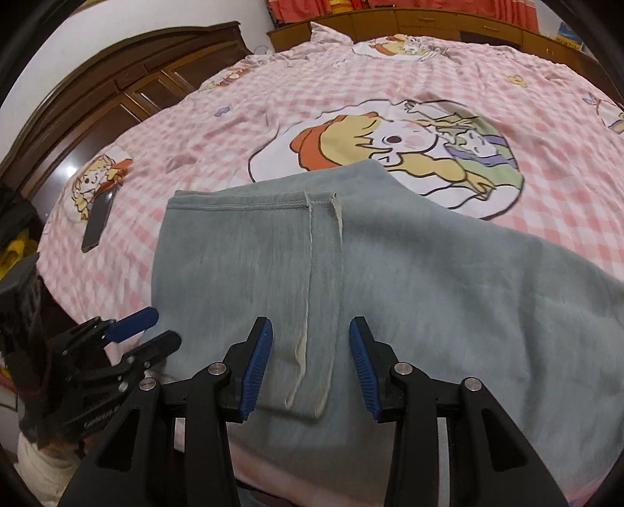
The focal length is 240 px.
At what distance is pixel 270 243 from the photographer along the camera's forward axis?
15.9cm

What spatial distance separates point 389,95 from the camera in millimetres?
308

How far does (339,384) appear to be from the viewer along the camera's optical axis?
0.12 metres

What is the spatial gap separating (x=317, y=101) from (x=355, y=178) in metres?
0.30

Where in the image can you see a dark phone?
[98,222]

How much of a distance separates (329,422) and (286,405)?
0.089ft

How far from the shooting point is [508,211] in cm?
14.2

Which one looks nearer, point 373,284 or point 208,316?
point 373,284

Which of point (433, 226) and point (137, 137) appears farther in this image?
point (137, 137)

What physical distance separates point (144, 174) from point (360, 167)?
49.2cm

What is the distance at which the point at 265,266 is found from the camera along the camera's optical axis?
155 mm

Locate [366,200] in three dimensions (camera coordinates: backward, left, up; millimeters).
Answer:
(-152, -35, 41)

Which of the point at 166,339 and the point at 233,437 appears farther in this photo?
the point at 166,339

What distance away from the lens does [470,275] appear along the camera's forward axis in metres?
0.12

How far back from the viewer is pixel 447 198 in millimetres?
160

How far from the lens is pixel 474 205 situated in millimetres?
151

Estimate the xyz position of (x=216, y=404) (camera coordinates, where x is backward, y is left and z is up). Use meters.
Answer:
(-0.061, 0.030, -0.044)

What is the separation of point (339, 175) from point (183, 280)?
0.15 m
